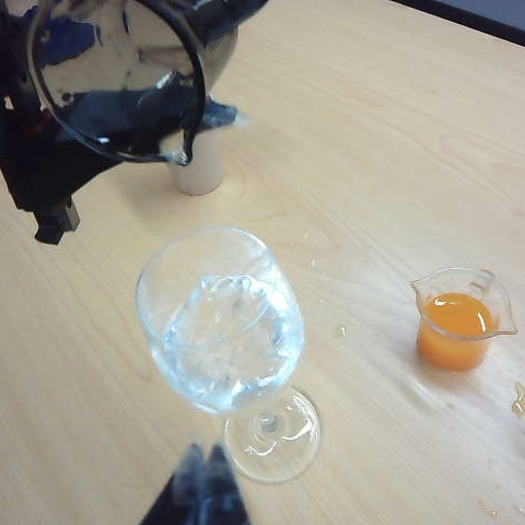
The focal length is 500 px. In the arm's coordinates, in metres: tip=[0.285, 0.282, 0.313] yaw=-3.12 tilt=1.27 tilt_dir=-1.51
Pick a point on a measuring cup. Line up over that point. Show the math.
Measuring cup: at (448, 345)
Spot straight below the gripper: below the picture
Error right in the picture ~ 0.110 m
Error up in the picture ~ 0.154 m
Picture right, in the arm's axes = (cos(yaw), sin(yaw)) = (cos(-3.12), sin(-3.12)) = (-1.000, -0.022)
Picture up, in the arm's axes = (-sin(yaw), cos(yaw)) = (0.022, -1.000)
Move = error right * picture right + error up * picture up = 0.110 * (-1.000, -0.022) + 0.154 * (0.022, -1.000) = (-0.107, -0.156) m
Goal = tip + move = (0.285, 0.282) + (-0.107, -0.156) = (0.178, 0.126) m
Length of the move = sqrt((-0.107)**2 + (-0.156)**2) = 0.189 m
Lined up to begin with (within 0.02 m)? 0.189 >= 0.02, so no
